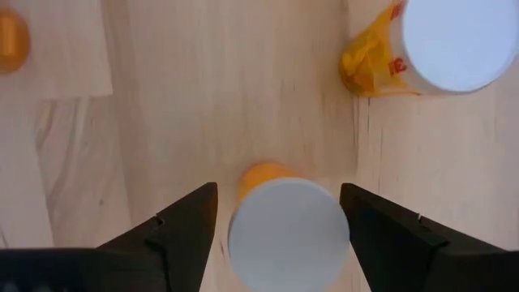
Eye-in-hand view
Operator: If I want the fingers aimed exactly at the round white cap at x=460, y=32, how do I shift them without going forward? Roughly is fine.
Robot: right by 0.06 m, then up by 0.06 m
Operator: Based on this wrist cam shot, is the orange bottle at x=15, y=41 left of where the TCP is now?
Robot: yes
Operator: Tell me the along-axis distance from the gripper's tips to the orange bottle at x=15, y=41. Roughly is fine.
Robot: 0.05 m
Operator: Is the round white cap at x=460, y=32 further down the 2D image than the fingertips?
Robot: no
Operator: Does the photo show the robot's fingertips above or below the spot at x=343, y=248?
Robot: above
